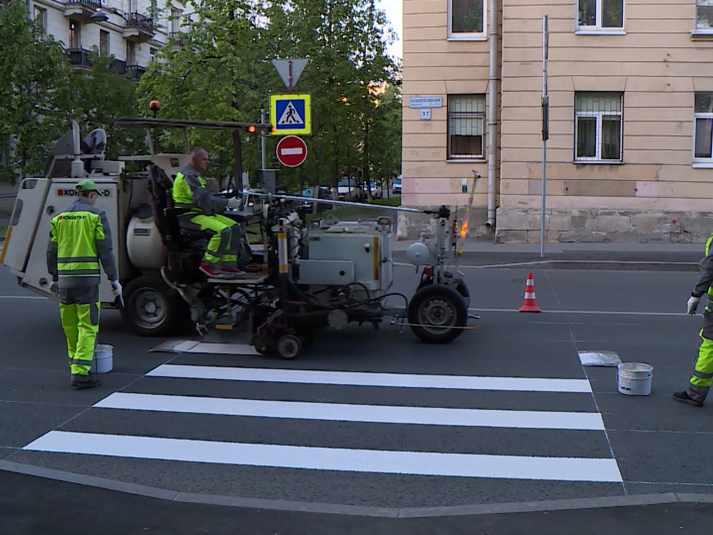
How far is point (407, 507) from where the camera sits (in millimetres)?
4832

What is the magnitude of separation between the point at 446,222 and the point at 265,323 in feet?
7.92

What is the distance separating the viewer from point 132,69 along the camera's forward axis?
4579 cm

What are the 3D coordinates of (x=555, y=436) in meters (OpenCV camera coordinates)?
(1.52, 1.29, 6.15)

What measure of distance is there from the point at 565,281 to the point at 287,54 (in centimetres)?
1825

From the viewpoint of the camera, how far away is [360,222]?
32.1 feet

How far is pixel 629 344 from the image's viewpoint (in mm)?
9273

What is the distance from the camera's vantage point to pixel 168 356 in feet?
28.8

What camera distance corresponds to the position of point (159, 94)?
23.6 m

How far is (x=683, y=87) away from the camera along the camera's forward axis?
20.0m

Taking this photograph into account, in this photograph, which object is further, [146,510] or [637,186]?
[637,186]

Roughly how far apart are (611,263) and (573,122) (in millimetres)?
5185

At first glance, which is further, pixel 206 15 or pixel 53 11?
pixel 53 11

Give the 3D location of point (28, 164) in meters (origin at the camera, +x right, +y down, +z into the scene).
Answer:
(-11.64, -3.65, 28.86)

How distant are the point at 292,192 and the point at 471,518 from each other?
728cm

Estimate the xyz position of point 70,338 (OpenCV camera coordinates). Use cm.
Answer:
(-264, 66, 750)

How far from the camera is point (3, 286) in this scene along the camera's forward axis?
13.8 m

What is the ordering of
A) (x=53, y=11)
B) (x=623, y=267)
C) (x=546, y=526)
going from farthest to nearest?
(x=53, y=11)
(x=623, y=267)
(x=546, y=526)

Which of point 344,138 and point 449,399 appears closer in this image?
point 449,399

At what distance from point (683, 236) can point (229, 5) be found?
575 inches

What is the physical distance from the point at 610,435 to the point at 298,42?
87.1 feet

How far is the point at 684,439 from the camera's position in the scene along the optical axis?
6.01 meters

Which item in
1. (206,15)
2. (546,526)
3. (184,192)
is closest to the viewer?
(546,526)
